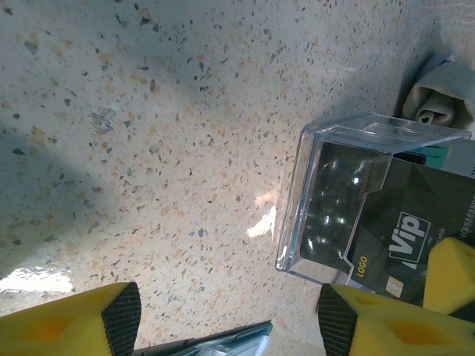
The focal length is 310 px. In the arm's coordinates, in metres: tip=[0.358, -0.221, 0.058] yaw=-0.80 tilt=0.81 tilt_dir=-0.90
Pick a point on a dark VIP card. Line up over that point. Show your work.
Dark VIP card: at (423, 204)
Going straight down, the gripper lands at: (145, 230)
Gap right in the image ≈ 0.115 m
Gap up in the image ≈ -0.010 m (as if seen from straight overhead; perspective puts the point's pixel above the landing spot)
Image right, in the arm's axes = (cos(yaw), sin(yaw)) = (cos(-0.80), sin(-0.80)) = (0.697, -0.717)
Image up, in the arm's axes = (-sin(yaw), cos(yaw)) = (0.717, 0.697)
Move = gap right × image right + gap up × image up = 0.115 × (0.697, -0.717) + (-0.010) × (0.717, 0.697) = (0.073, -0.089) m
Target = tip + move = (0.358, -0.221) + (0.073, -0.089) = (0.431, -0.310) m
Length of the move = √(0.073² + (-0.089)²) = 0.115 m
Lined up before moving (within 0.02 m)? 0.115 ≥ 0.02, so no
